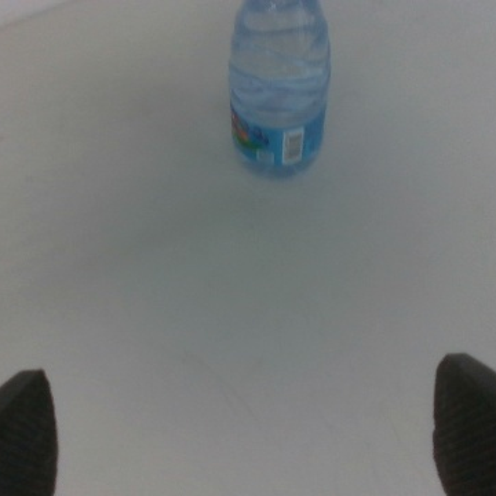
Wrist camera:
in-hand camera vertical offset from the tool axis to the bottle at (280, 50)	Up 4.9 centimeters
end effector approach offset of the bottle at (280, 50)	27.5 centimeters
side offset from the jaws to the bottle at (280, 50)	Right 2.5 centimeters
